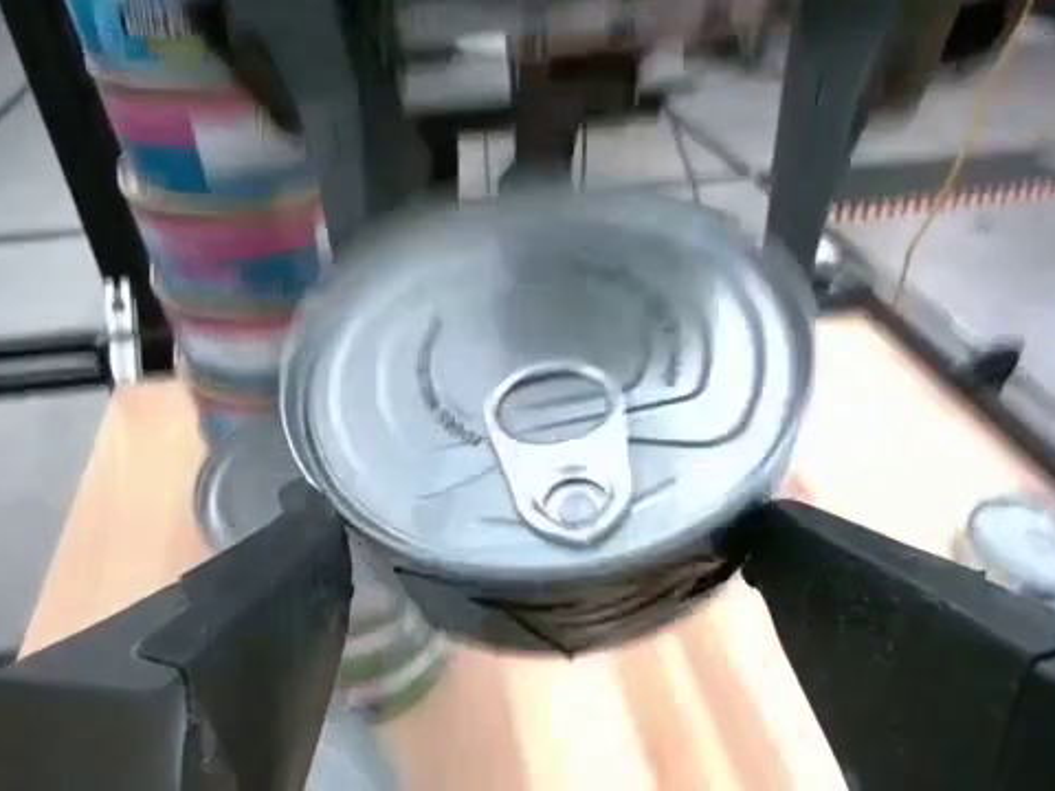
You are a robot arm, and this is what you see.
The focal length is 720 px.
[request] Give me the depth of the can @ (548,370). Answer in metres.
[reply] Around 0.106 metres
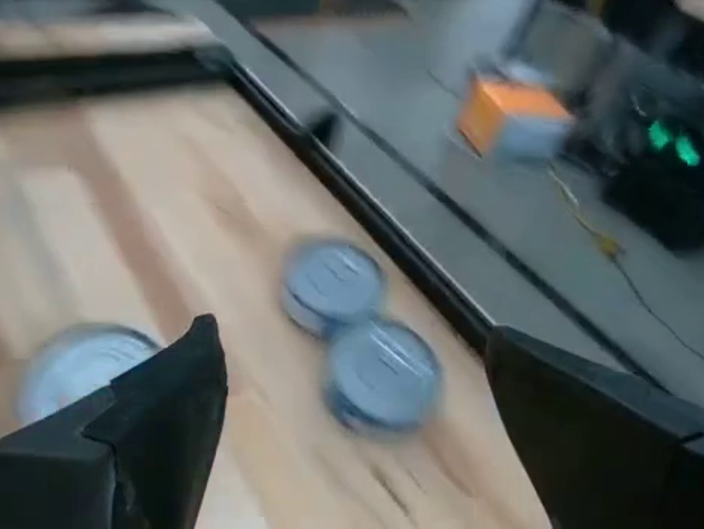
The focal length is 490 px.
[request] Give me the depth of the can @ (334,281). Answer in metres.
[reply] Around 0.400 metres
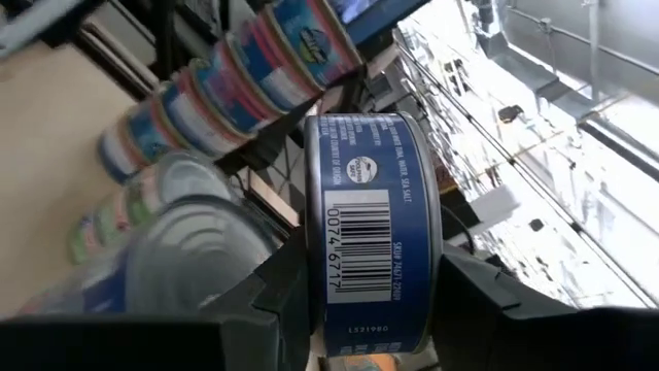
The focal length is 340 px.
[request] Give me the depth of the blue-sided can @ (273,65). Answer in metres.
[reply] Around 0.262 metres
